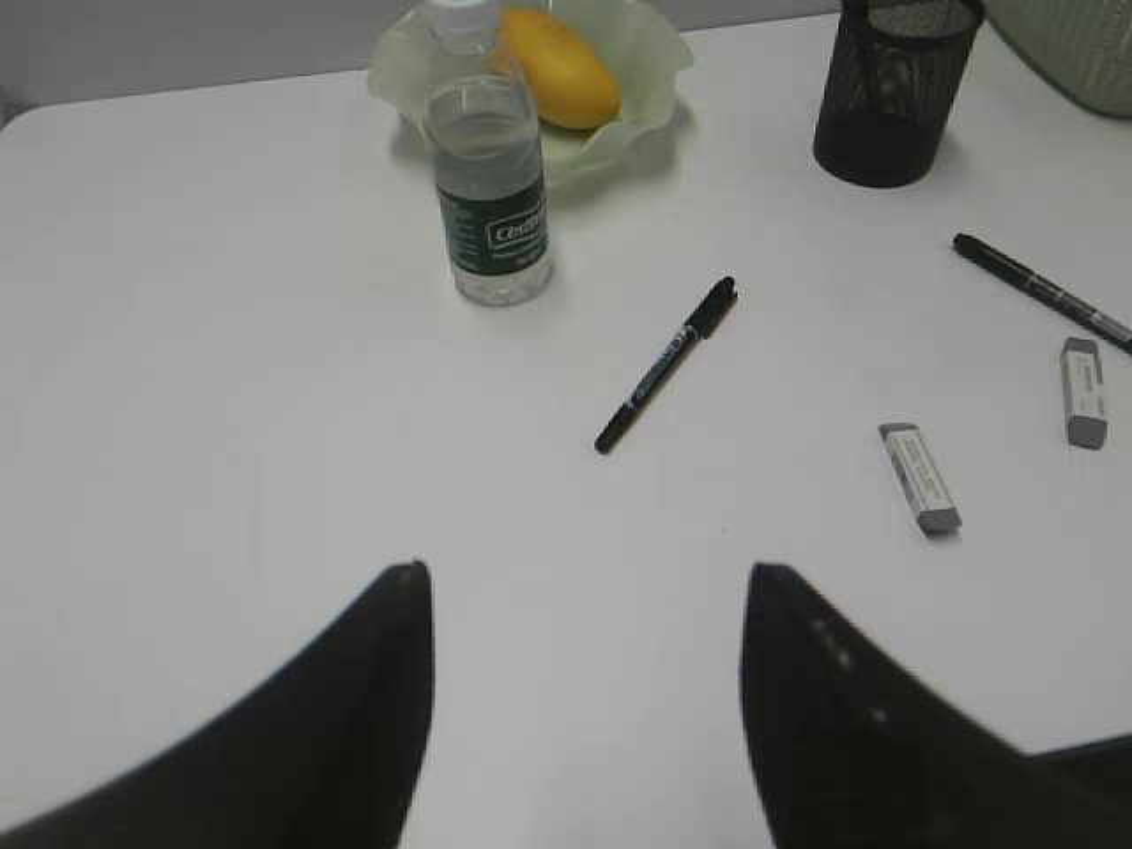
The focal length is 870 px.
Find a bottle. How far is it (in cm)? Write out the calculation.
Location: (481, 115)
Opposite edges: (430, 155), (539, 146)
Apparent size = sqrt((539 - 430)**2 + (155 - 146)**2) = 109 px
Real size ~ 5.6 cm
Distance from the camera = focal length * real size / apparent size = 870 * 5.6 / 109 = 44.7 cm
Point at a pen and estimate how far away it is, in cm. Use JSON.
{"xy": [713, 308], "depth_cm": 48.9}
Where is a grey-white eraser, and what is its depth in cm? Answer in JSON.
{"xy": [1083, 384], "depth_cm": 44.6}
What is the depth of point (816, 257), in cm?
52.7
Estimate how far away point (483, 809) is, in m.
0.331
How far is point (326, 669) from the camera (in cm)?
8.8
